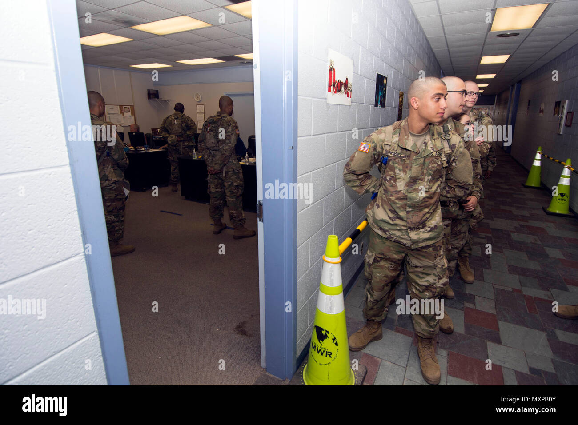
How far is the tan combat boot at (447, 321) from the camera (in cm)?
220.5
